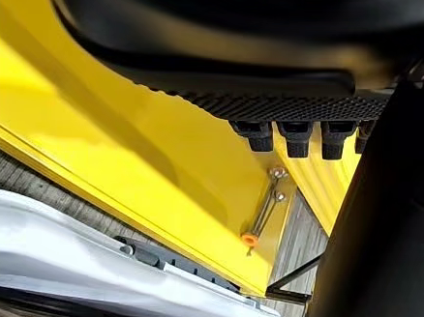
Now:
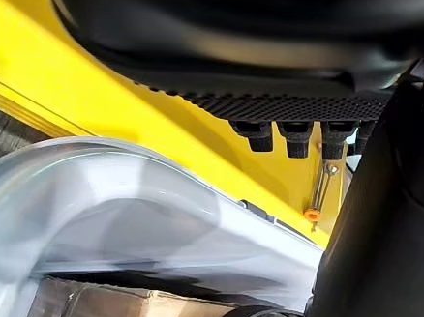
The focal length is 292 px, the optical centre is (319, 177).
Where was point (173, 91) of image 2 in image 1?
on the gripper
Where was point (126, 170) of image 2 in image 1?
out of view
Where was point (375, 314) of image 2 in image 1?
on the gripper
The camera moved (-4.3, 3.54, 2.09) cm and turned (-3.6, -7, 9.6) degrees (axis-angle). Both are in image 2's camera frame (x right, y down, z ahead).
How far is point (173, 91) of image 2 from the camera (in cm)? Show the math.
In image 1: it moves with the camera, so can't triangulate
Depth by eye ~ 6.7 cm
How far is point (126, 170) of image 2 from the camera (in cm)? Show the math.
In image 1: out of view, so can't triangulate
Depth by eye ~ 11.5 cm
